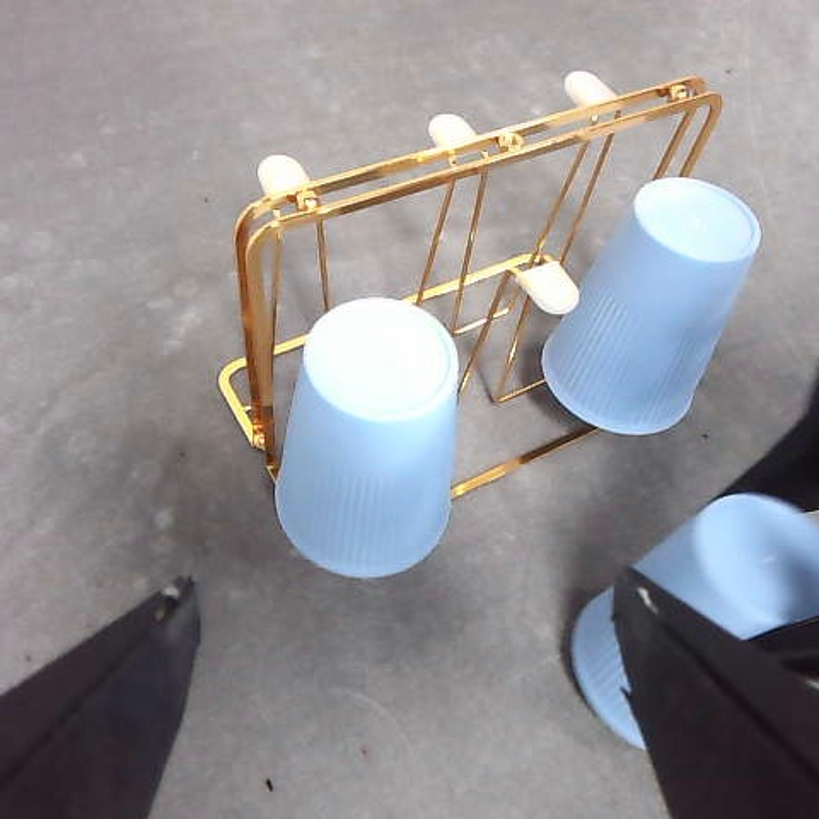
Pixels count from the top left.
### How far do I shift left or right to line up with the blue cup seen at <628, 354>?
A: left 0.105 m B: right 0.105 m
B

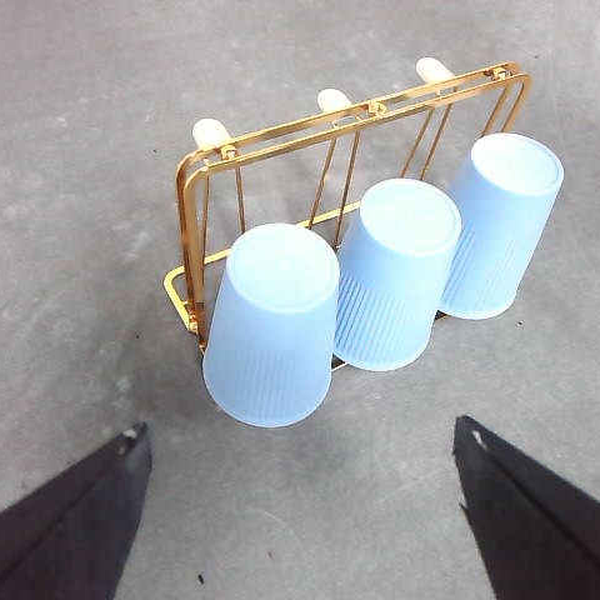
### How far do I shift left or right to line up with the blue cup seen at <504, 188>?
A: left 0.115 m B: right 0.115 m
B

